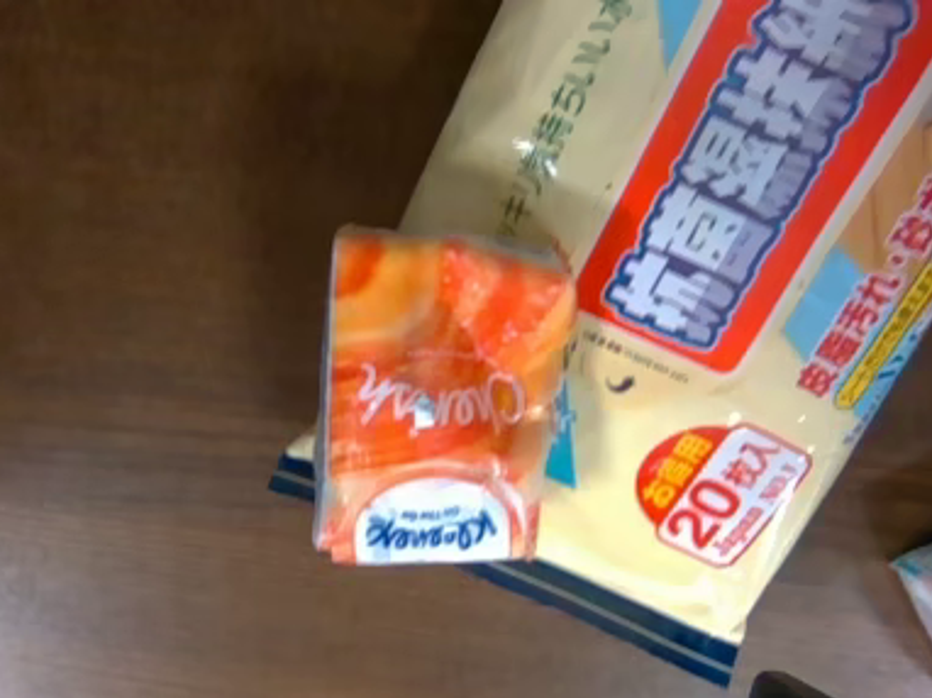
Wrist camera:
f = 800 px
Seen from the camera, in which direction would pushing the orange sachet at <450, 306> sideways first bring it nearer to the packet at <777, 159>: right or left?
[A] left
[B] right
B

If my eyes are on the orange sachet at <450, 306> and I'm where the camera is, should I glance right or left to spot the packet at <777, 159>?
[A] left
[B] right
B

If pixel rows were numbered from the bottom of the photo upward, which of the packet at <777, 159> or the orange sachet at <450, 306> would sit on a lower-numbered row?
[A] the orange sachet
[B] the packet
A

